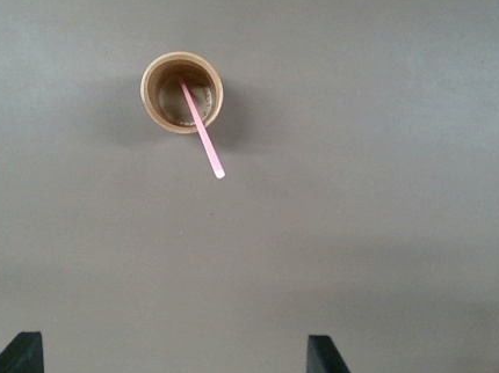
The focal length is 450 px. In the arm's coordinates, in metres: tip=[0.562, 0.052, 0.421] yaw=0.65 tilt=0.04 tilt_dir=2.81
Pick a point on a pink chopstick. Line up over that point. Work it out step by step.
Pink chopstick: at (187, 94)
Going straight down, the gripper lands at: (205, 201)
Error right in the image ~ -0.016 m
Error up in the image ~ 0.129 m
Image right, in the arm's axes = (cos(yaw), sin(yaw)) = (cos(0.65), sin(0.65)) = (0.796, 0.605)
Image up, in the arm's axes = (-sin(yaw), cos(yaw)) = (-0.605, 0.796)
Move = error right * image right + error up * image up = -0.016 * (0.796, 0.605) + 0.129 * (-0.605, 0.796) = (-0.091, 0.093) m
New position = tip + move = (0.562, 0.052) + (-0.091, 0.093) = (0.471, 0.145) m
Length of the move = sqrt((-0.091)**2 + 0.093**2) = 0.130 m
Lined up already (within 0.02 m)? 0.130 >= 0.02, so no
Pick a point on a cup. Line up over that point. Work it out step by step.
Cup: at (153, 88)
Going straight down, the gripper lands at: (205, 201)
Error right in the image ~ -0.052 m
Error up in the image ~ 0.135 m
Image right, in the arm's axes = (cos(yaw), sin(yaw)) = (cos(0.65), sin(0.65)) = (0.796, 0.605)
Image up, in the arm's axes = (-sin(yaw), cos(yaw)) = (-0.605, 0.796)
Move = error right * image right + error up * image up = -0.052 * (0.796, 0.605) + 0.135 * (-0.605, 0.796) = (-0.123, 0.076) m
New position = tip + move = (0.562, 0.052) + (-0.123, 0.076) = (0.439, 0.128) m
Length of the move = sqrt((-0.123)**2 + 0.076**2) = 0.145 m
Lined up already (within 0.02 m)? 0.145 >= 0.02, so no
